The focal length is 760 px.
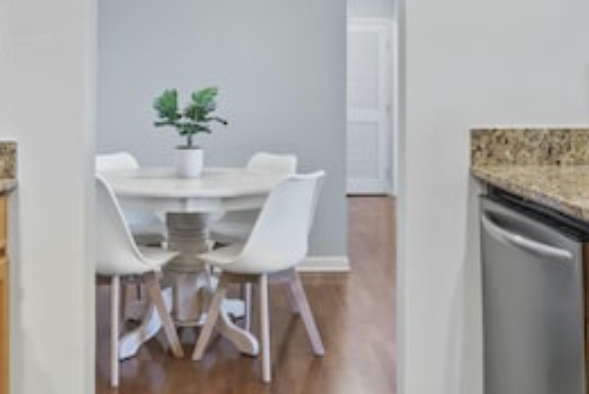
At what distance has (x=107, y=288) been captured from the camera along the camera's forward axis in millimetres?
4498

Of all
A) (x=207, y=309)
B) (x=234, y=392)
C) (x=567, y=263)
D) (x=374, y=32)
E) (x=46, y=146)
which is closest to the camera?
(x=567, y=263)

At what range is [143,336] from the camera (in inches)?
130

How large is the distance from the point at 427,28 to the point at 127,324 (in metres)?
2.23

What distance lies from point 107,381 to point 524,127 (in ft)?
6.08

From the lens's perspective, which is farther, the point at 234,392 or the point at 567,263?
the point at 234,392

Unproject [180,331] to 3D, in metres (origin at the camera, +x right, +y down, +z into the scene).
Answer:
(-0.53, 0.61, 3.61)

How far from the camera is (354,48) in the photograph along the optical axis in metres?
8.91

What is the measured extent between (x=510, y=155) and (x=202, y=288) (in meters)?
1.91

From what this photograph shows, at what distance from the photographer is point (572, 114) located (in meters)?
2.08

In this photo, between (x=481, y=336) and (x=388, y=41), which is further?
(x=388, y=41)

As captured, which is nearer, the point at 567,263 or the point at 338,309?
the point at 567,263

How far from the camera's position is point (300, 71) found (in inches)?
193

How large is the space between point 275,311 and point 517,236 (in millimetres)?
2497

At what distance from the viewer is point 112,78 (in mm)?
4866

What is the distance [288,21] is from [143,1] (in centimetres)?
95

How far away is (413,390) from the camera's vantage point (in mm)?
2095

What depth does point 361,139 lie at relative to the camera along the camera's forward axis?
9.13 m

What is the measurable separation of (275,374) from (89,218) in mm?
1299

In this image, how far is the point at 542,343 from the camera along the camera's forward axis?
1.64 metres

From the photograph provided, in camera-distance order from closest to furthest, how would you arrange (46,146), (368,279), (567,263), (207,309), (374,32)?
(567,263) → (46,146) → (207,309) → (368,279) → (374,32)

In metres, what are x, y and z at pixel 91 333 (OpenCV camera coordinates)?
(-0.55, 0.37, 2.12)

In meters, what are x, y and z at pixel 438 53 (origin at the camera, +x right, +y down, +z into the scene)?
(0.38, -0.39, 2.03)
